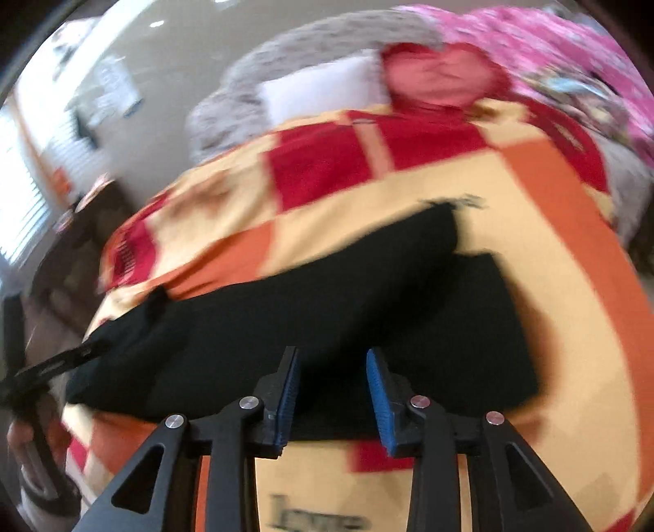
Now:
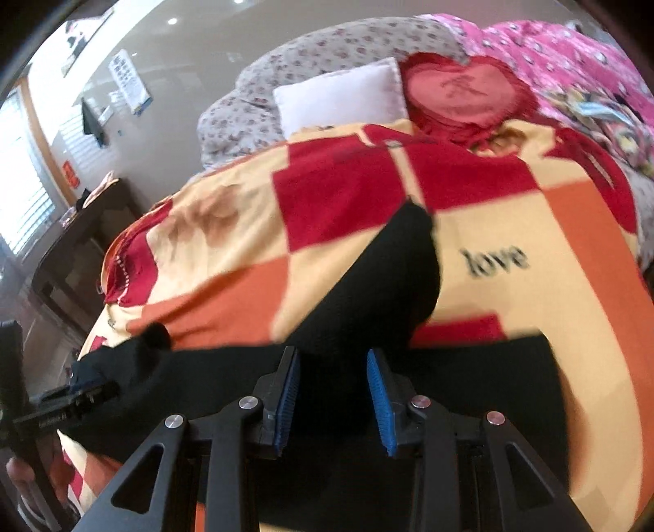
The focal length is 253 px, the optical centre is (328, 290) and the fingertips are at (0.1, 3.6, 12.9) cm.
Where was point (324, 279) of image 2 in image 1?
[309, 231]
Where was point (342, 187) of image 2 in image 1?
[323, 158]
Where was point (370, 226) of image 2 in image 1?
[348, 187]
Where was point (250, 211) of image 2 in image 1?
[243, 186]
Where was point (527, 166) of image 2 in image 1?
[483, 130]
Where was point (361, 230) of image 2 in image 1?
[341, 190]
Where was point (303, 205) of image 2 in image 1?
[290, 175]
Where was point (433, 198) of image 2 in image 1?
[401, 160]
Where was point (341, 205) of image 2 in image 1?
[323, 172]
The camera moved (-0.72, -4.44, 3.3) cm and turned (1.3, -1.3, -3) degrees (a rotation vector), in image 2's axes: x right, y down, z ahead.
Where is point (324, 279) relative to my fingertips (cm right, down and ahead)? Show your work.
In image 1: (309, 231)
Lens distortion: small
With the camera's turn undone = (309, 231) rotated by (-1.3, 1.3, 3) degrees = (318, 236)
Parallax in y = 236 - 279 = -43 px
Pixels from centre = 236 - 290 = -54 px
Depth = (focal length × move down - pixels from centre × move ahead) / parallax = (253 × (-4.44) - (-54) × 3.3) / (-43) = (-1123.32 - (-178.2)) / (-43) = -945.12 / (-43) = 22.0 cm
Right of the camera = (x - centre x) × depth / focal length = (324 - 328) × 22.0 / 253 = -0.3 cm
Down from the camera = (y - centre y) × depth / focal length = (279 - 290) × 22.0 / 253 = -1.0 cm
From the fingertips = (right, down, depth) - fingertips = (-0.3, -1.0, 22.0) - (0.1, 3.6, 12.9) = (-0.4, -4.6, 9.1) cm
Between the fingers? no
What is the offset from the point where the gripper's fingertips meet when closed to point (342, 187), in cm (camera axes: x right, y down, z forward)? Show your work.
In image 1: (323, 158)
Lens distortion: too large to triangulate
Depth ≈ 23.0 cm
Right of the camera ≈ 1.4 cm
Down from the camera ≈ -9.9 cm
From the fingertips = (right, down, depth) - fingertips = (1.4, -9.9, 23.0) - (0.1, 3.6, 12.9) = (1.3, -13.5, 10.1) cm
Between the fingers? no
